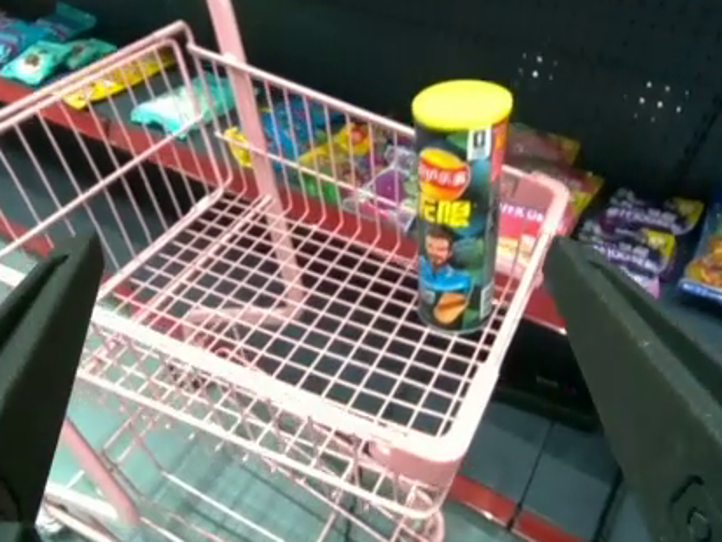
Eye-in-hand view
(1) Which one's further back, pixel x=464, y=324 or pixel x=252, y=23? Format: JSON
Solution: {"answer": "pixel x=252, y=23"}
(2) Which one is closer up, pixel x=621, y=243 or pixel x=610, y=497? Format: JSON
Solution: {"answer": "pixel x=621, y=243"}
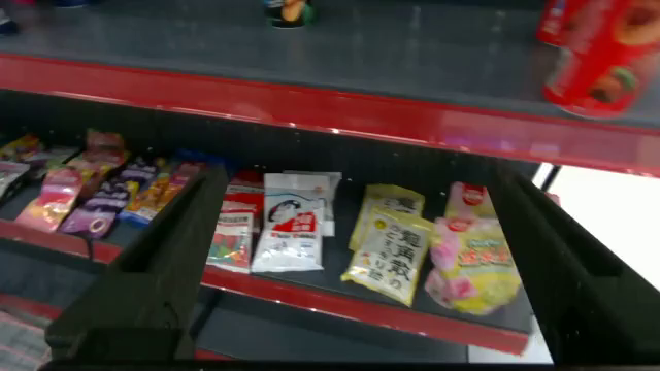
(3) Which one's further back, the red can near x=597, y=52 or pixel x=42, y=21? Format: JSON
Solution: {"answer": "pixel x=42, y=21"}
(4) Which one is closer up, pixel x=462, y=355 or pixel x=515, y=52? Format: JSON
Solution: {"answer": "pixel x=515, y=52"}
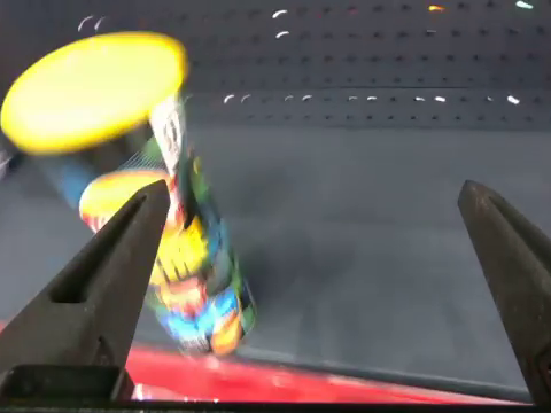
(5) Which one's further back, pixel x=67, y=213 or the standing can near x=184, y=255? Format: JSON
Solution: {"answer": "pixel x=67, y=213"}
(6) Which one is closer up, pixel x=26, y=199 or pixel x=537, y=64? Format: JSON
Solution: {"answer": "pixel x=537, y=64"}
